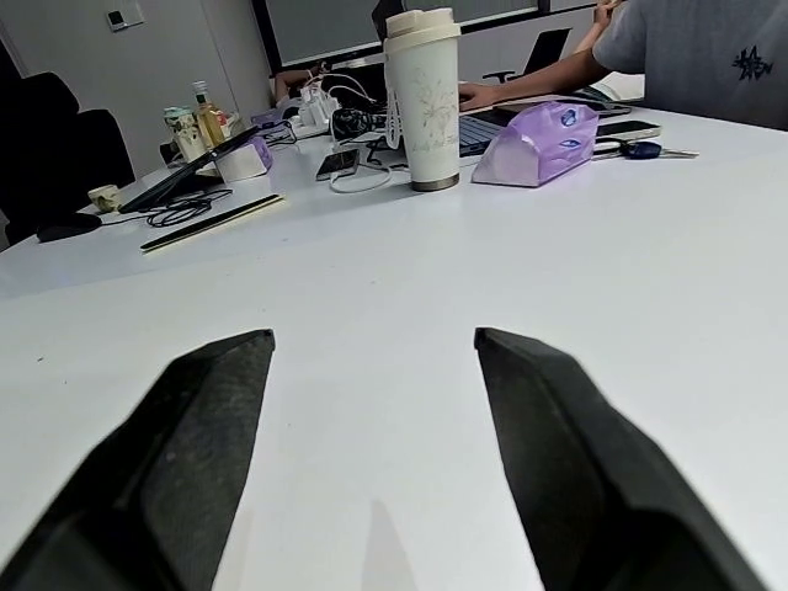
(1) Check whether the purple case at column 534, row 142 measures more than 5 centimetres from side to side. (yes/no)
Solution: Yes
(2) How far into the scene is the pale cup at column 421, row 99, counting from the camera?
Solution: Approximately 41.0 centimetres
